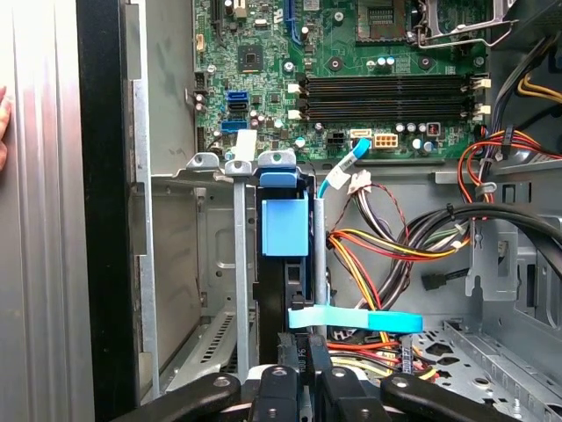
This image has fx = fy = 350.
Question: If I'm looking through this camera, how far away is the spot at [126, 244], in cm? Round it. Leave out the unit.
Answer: 15

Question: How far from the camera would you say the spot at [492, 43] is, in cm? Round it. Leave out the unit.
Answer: 27

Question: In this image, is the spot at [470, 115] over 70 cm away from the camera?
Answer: No.

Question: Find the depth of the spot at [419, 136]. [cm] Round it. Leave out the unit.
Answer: 29

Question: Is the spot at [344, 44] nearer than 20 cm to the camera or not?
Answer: No.

